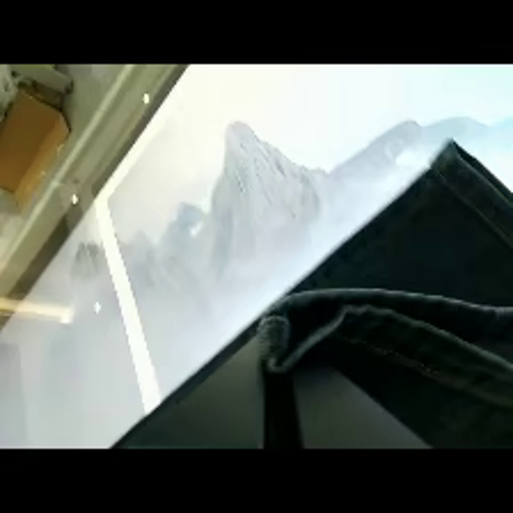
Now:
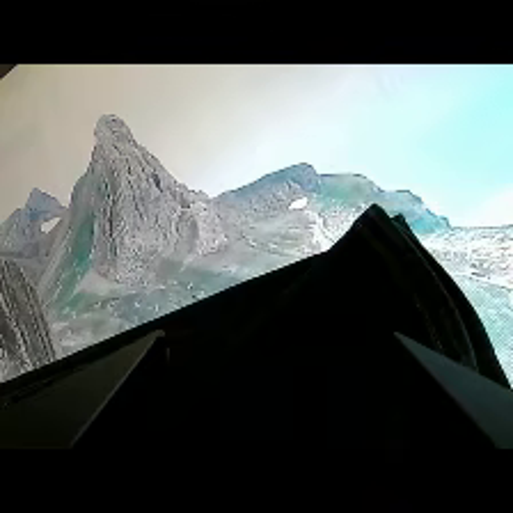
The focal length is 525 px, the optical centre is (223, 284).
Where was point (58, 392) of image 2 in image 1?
on the gripper
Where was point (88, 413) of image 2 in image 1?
on the gripper
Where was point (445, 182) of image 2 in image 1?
out of view
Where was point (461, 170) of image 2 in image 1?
out of view
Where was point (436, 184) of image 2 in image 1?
out of view
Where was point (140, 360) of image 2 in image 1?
on the gripper
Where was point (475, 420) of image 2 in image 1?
on the gripper
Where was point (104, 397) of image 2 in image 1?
on the gripper
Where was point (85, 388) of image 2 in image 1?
on the gripper
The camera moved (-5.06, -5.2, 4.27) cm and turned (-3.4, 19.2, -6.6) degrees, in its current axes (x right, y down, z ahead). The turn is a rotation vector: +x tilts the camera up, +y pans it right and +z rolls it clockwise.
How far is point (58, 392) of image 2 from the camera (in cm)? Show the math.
In image 1: it moves with the camera, so can't triangulate
Depth: about 11.4 cm
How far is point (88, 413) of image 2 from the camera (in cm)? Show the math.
In image 1: it moves with the camera, so can't triangulate
Depth: about 11.0 cm
